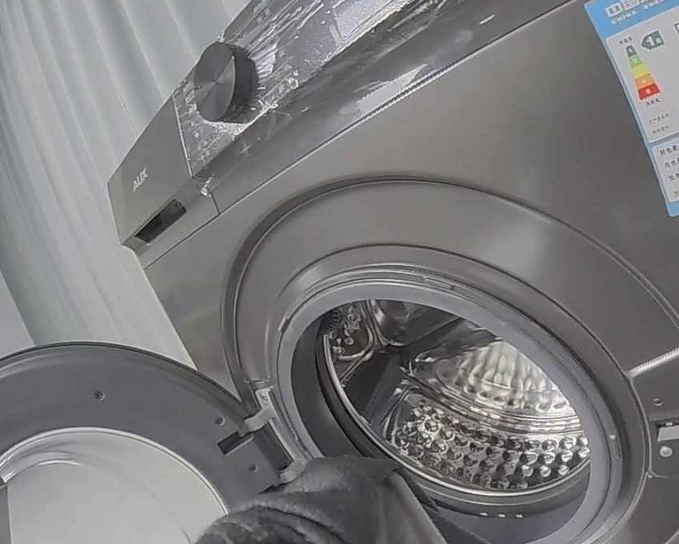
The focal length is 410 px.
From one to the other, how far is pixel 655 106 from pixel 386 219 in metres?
0.174

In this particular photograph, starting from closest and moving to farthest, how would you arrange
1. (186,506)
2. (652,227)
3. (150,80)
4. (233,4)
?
(652,227) < (186,506) < (233,4) < (150,80)

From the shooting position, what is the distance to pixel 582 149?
0.182 m

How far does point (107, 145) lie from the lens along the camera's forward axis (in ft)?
4.455

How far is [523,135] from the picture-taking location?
0.196m

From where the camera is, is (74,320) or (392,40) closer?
(392,40)

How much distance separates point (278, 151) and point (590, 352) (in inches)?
9.77

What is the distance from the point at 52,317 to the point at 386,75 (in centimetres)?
315.9

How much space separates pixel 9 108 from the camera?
191.4 cm

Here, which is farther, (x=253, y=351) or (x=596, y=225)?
(x=253, y=351)

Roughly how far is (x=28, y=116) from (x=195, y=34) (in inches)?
59.05

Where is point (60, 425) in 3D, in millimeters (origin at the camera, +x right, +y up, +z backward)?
(-283, -159, -364)

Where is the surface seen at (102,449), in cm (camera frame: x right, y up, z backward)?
(-24.4, -18.5, -37.8)

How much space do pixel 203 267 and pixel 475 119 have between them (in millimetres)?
305

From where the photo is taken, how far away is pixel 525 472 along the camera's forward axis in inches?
17.18

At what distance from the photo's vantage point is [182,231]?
0.404 meters

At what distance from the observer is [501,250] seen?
23.8 cm

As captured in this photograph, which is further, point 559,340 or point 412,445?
point 412,445

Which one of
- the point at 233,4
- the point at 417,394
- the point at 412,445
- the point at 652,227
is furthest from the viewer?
the point at 233,4

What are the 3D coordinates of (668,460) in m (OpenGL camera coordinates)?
(0.217, -0.129, -0.217)

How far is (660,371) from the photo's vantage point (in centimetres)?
20.4

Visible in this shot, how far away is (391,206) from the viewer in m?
0.269

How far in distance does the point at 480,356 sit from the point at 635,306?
43.0cm
